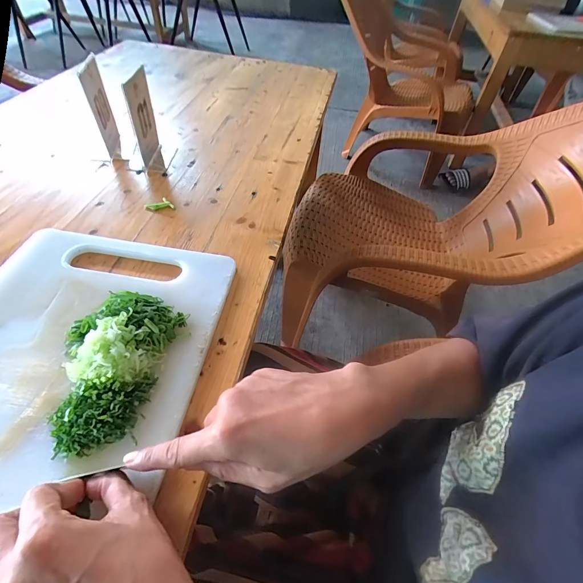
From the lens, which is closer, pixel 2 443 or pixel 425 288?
pixel 2 443

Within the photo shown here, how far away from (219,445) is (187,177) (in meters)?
0.436

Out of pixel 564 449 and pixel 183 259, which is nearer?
pixel 564 449

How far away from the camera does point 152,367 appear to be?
302 mm

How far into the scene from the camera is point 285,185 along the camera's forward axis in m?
0.523

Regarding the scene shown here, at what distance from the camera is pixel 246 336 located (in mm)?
345

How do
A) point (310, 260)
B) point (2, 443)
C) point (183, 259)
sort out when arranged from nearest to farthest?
point (2, 443)
point (183, 259)
point (310, 260)

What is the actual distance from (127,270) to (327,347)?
737 millimetres

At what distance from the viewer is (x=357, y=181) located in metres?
1.045

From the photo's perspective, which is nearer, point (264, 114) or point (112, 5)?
point (264, 114)

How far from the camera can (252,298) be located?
376 millimetres

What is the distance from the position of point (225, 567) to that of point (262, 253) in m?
0.353

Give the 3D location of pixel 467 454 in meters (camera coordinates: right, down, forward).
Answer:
(0.132, 0.122, 0.249)

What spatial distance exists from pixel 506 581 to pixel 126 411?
27.7 cm

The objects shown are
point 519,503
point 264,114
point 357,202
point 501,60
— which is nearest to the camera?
point 519,503

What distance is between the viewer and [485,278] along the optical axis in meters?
0.599

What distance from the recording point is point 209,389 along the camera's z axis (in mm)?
303

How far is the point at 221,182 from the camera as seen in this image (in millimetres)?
515

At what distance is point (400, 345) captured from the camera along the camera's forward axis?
1.746 ft

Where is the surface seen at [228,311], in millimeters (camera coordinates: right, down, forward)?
(-68, 22, 361)

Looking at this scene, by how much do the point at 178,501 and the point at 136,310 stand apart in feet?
0.547

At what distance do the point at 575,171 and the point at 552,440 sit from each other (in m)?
0.753

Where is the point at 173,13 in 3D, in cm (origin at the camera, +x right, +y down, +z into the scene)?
(-77.6, -182.0, 218.4)
